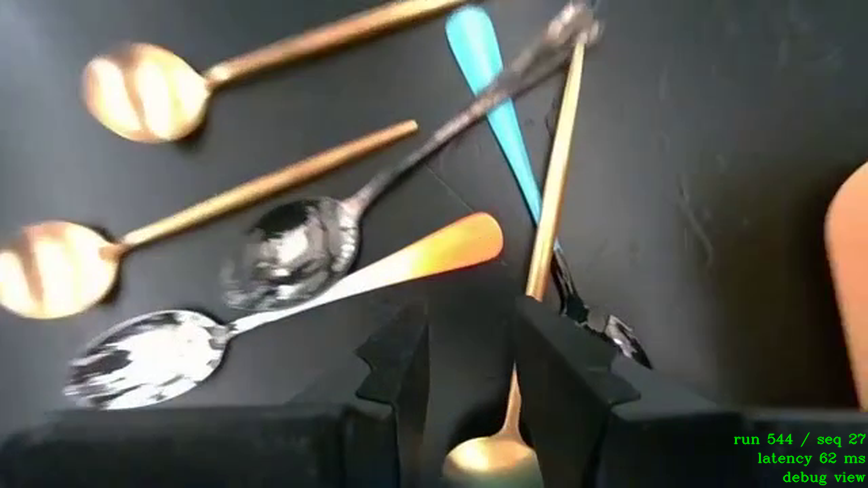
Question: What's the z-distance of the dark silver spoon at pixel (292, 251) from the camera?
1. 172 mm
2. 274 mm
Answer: 1.

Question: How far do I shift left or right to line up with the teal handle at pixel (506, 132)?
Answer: Right 17 mm.

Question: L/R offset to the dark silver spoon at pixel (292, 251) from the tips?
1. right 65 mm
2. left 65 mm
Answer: 2.

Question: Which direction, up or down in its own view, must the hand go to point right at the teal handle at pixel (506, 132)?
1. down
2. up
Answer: 2.

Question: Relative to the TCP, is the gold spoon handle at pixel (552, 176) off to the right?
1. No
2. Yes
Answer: 2.

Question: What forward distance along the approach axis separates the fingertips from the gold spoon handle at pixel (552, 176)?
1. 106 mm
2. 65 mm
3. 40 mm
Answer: 2.

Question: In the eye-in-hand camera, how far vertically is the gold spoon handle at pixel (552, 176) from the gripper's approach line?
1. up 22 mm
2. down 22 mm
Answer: 1.

